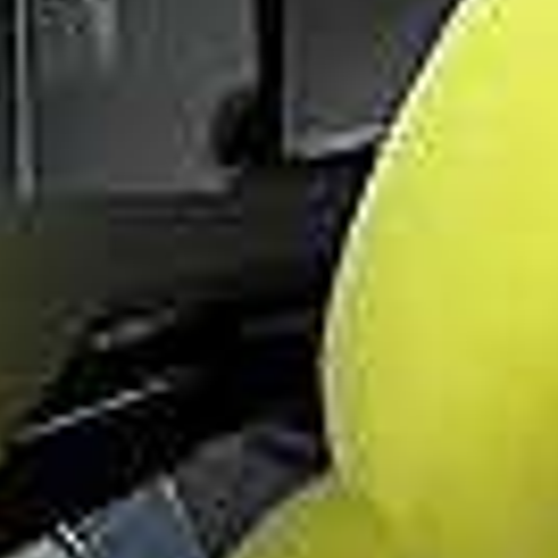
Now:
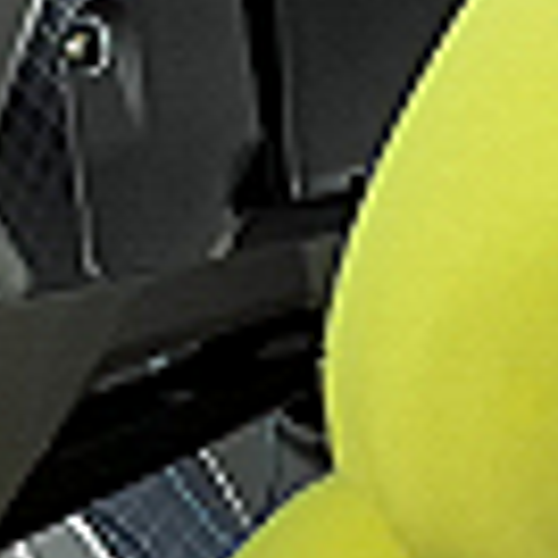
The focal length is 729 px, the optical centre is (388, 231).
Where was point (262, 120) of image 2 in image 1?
[260, 66]
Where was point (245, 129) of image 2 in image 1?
[239, 73]
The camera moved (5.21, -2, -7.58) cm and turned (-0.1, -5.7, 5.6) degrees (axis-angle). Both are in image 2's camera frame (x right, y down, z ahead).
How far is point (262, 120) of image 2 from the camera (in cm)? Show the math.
Same point in image 1: (260, 66)
Lens distortion: small
With the camera's turn undone = (260, 66) rotated by (0.1, 5.7, -5.6) degrees = (318, 76)
Shift in x = 318 - 262 = 56 px
Pixels from centre = 318 - 388 = -70 px
Depth = (focal length · move right - pixels from centre · move ahead) / shift = (729 · 5.21 - (-70) · (-7.58)) / 56 = (3798.09 - 530.6) / 56 = 3267.49 / 56 = 58.3 cm
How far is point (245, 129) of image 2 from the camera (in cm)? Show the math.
Same point in image 1: (239, 73)
Lens distortion: small
With the camera's turn undone = (239, 73) rotated by (0.1, 5.7, -5.6) degrees = (299, 86)
Shift in x = 299 - 245 = 54 px
Pixels from centre = 299 - 388 = -89 px
Depth = (focal length · move right - pixels from centre · move ahead) / shift = (729 · 5.21 - (-89) · (-7.58)) / 54 = (3798.09 - 674.62) / 54 = 3123.47 / 54 = 57.8 cm
